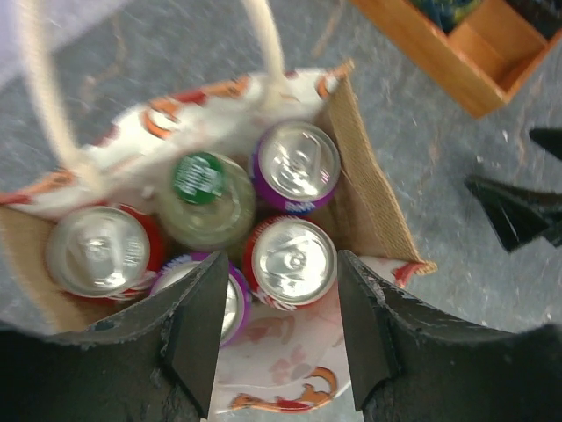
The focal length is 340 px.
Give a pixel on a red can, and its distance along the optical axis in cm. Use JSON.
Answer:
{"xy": [291, 264], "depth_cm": 21.8}

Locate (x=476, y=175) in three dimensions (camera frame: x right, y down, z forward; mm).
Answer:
(213, -39, 380)

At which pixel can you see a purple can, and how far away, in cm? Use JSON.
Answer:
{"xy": [297, 165], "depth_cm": 23.0}

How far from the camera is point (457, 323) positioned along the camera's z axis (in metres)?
0.072

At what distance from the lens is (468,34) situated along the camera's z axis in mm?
402

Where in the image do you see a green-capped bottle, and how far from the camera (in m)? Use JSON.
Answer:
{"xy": [203, 198], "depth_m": 0.163}

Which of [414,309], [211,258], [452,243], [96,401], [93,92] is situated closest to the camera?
[96,401]

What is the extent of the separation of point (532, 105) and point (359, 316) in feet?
1.440

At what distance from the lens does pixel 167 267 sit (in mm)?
215

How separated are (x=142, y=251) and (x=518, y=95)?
17.53 inches

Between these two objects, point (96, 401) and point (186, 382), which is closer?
point (96, 401)

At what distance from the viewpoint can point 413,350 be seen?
0.060 m

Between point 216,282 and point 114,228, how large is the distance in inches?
4.53

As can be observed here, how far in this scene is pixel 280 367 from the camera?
21.6cm

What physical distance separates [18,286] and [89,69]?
0.684 ft

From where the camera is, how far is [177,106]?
19.7cm

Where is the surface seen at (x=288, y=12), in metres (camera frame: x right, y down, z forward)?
(0.002, -0.216, 0.373)

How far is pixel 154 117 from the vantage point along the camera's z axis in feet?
0.637

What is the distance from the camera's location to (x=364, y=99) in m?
0.372

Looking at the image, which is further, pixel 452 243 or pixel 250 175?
pixel 452 243
